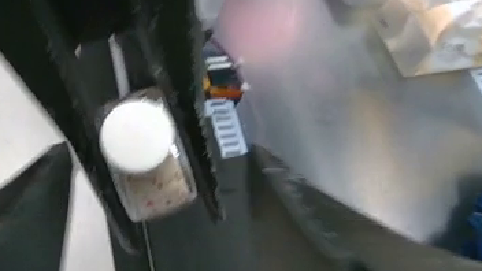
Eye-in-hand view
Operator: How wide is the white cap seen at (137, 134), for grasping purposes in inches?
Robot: It measures about 0.7 in.
